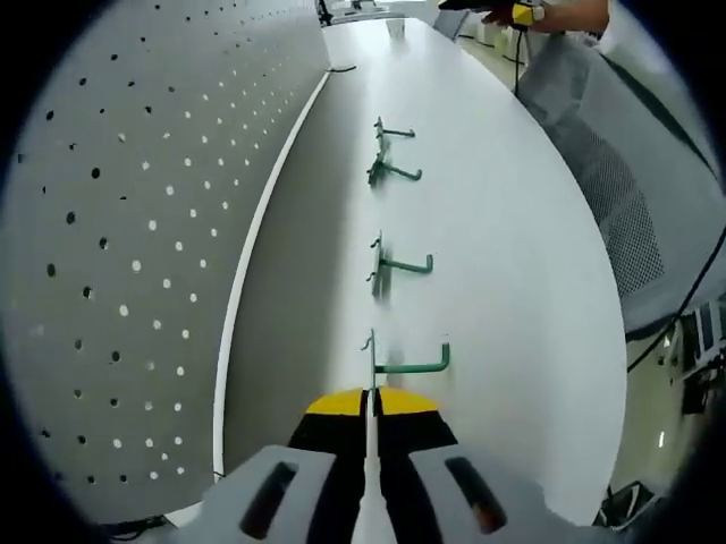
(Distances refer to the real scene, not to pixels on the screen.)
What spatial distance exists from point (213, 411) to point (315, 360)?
0.321 feet

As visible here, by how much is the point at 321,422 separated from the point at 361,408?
0.019 m

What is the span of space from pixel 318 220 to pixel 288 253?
3.8 centimetres

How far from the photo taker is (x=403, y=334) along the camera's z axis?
6.08 inches

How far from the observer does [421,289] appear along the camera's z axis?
16.5 centimetres

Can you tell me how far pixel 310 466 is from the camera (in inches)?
1.92

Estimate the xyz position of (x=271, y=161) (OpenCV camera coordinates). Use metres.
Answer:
(-0.103, -0.125, 0.225)

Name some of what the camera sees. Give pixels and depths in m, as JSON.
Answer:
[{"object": "white table", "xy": [521, 295], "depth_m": 0.151}]

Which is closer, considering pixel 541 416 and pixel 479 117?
pixel 541 416

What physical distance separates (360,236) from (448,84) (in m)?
0.345

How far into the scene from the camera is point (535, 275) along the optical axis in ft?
0.507

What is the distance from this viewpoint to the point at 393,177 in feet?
0.689

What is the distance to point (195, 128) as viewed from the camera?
11.1cm

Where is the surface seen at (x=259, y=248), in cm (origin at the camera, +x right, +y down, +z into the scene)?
(-9.6, -2.5, 19.9)

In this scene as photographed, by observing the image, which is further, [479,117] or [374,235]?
[479,117]

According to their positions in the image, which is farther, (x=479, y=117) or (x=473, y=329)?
(x=479, y=117)

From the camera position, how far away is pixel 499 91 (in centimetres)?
27.9

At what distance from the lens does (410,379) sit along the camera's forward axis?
0.142 metres
